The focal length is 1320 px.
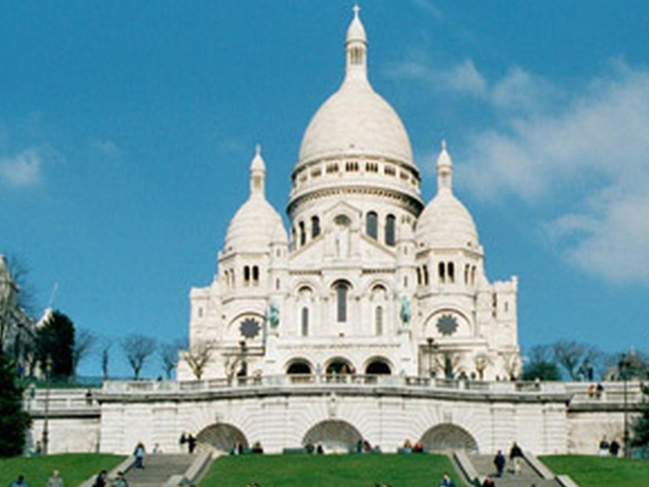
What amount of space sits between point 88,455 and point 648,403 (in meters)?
29.0

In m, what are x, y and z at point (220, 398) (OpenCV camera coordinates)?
(-5.14, 7.66, 65.06)

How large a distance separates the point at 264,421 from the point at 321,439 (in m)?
2.89

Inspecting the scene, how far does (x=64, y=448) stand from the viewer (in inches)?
2695

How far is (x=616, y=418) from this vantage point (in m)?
68.2

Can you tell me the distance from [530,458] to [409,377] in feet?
49.1

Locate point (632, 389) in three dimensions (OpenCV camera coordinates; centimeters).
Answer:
(1688, 797, 7185)

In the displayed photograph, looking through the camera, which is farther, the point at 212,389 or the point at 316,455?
the point at 212,389

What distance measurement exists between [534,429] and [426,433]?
18.0 ft

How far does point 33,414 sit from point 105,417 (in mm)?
4987

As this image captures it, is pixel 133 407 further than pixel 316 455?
Yes

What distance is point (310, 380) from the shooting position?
6526 cm

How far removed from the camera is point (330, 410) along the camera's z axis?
207 feet

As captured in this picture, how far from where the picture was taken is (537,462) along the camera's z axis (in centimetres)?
5036

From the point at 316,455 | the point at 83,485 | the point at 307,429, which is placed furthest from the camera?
the point at 307,429

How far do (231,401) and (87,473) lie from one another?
16115 millimetres

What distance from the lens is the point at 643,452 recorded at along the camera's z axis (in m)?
59.3

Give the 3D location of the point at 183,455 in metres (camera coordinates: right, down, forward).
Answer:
(-5.74, 8.63, 53.62)

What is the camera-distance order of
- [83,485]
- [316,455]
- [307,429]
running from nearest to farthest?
1. [83,485]
2. [316,455]
3. [307,429]

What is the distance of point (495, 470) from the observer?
1987 inches

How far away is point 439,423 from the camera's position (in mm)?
64668

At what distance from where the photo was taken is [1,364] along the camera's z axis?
61.1m

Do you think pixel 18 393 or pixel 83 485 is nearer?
pixel 83 485
